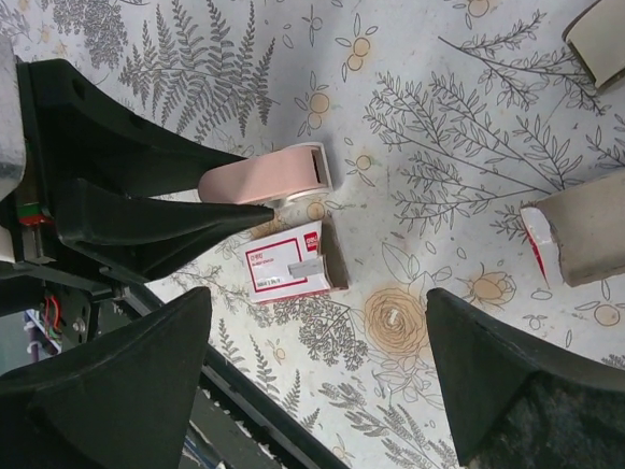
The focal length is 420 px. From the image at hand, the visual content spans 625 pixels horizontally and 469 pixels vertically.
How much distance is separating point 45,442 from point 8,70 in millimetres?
92

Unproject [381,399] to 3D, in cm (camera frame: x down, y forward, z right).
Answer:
(9.6, 24.2, 4.0)

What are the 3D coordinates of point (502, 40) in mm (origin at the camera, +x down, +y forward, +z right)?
(-83, 180, 82)

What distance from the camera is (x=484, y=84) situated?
0.187 meters

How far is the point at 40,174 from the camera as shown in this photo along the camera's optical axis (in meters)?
0.146

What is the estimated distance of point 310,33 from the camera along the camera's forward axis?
23.3 centimetres

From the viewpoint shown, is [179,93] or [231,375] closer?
[179,93]

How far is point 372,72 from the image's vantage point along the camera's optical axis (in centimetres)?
21.5

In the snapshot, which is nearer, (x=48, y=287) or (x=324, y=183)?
(x=324, y=183)

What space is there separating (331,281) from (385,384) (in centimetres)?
6.7

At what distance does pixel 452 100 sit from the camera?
0.196m

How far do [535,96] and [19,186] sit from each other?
201 mm

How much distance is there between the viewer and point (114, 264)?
18.0 cm

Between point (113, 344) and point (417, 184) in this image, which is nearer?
point (113, 344)

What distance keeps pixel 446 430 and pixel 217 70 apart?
256 mm

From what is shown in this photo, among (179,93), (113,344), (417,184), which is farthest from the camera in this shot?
(179,93)

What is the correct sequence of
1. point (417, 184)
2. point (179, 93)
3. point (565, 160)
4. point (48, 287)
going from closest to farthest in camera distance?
point (565, 160)
point (417, 184)
point (179, 93)
point (48, 287)

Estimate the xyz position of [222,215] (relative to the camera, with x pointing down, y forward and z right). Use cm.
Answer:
(-0.9, 21.2, -4.5)

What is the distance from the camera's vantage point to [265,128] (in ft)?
0.854

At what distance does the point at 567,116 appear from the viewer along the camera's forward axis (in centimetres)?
17.1

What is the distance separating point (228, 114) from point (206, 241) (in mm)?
89

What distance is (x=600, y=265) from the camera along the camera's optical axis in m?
0.170

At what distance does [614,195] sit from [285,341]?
0.652 feet
